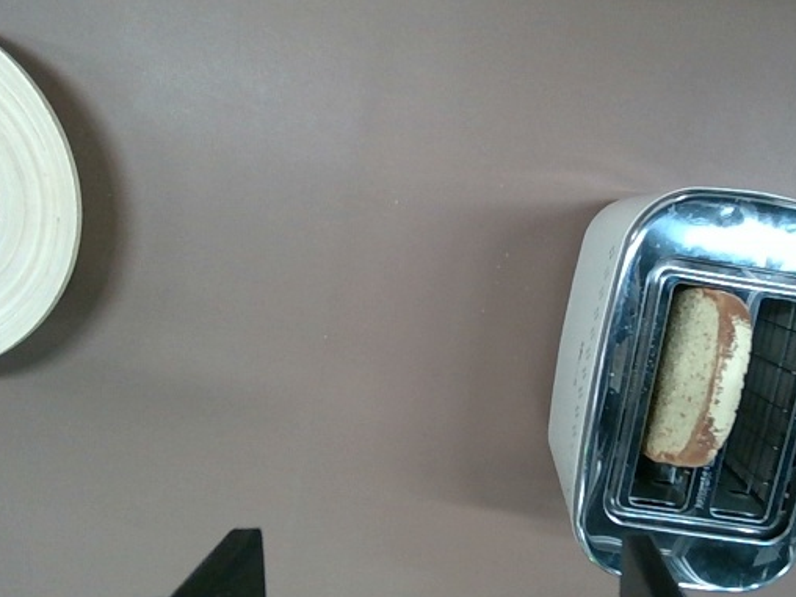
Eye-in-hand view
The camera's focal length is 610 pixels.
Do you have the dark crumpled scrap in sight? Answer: Nope
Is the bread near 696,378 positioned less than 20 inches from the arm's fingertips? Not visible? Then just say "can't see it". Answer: Yep
